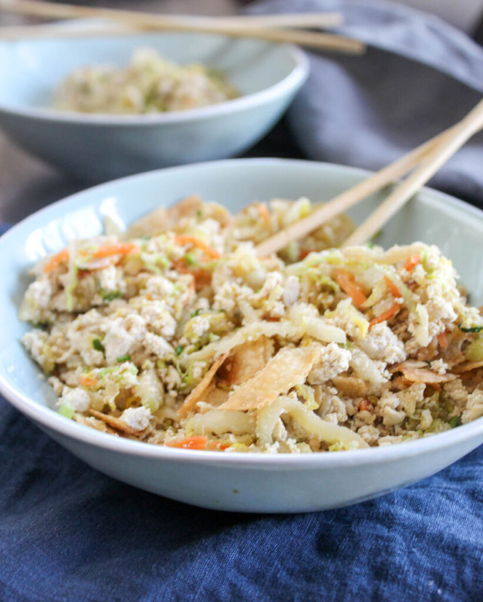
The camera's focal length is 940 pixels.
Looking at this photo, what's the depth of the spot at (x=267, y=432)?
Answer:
approx. 32.2 cm
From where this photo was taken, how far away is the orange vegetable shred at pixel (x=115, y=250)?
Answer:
approx. 39.5 cm
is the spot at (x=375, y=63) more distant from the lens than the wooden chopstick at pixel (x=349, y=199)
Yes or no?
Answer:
yes
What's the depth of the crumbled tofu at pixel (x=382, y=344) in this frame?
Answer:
approx. 34.4 cm
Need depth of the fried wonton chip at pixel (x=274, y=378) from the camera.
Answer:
approx. 33.0 cm
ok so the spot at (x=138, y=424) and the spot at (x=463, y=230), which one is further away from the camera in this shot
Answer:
the spot at (x=463, y=230)
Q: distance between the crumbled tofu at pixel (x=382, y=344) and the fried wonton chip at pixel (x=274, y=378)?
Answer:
approx. 4.4 cm
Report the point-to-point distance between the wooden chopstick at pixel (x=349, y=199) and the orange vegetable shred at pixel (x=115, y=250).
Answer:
approx. 10.8 cm
